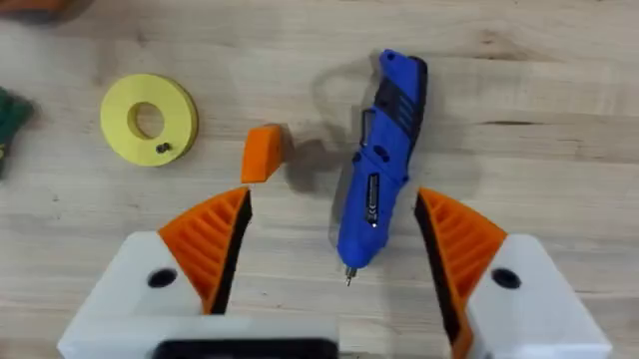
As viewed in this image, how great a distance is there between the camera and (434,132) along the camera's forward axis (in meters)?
0.362

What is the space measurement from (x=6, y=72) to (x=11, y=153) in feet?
0.268

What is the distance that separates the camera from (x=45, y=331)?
422 mm

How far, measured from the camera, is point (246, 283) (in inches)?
15.84

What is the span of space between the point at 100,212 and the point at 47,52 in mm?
167

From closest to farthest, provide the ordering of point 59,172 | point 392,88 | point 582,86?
1. point 392,88
2. point 582,86
3. point 59,172

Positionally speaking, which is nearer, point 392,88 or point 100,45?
point 392,88

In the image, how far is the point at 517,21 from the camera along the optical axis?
33.8 cm

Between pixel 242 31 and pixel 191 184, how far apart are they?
0.163 m

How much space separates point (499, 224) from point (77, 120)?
44.6cm

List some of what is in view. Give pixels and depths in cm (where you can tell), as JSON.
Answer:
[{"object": "blue screwdriver", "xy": [384, 194], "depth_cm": 33.3}, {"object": "yellow ring", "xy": [150, 118]}]

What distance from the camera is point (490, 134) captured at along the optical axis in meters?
0.361

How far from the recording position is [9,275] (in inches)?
16.08

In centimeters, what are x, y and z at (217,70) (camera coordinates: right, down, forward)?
(-10.4, -10.2, 35.5)

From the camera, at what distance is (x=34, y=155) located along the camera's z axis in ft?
1.240

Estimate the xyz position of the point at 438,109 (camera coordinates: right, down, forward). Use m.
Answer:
(0.112, -0.064, 0.357)

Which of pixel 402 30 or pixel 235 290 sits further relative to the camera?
pixel 235 290

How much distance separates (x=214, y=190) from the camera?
1.248 ft
